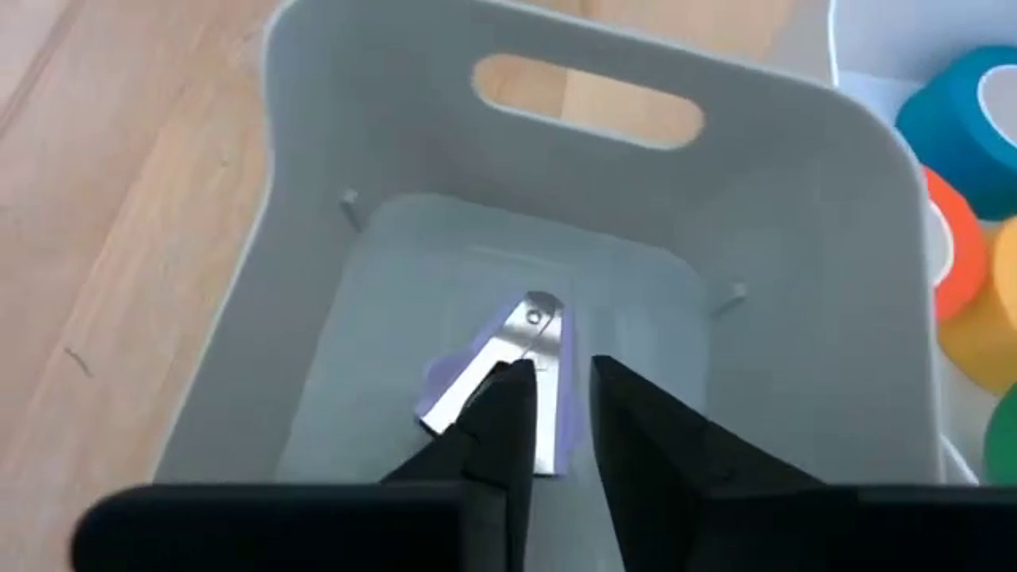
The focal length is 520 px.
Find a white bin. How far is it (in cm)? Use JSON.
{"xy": [450, 204], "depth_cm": 17.6}
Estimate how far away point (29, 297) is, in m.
0.159
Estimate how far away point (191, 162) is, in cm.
17.8
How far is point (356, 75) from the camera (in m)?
0.123
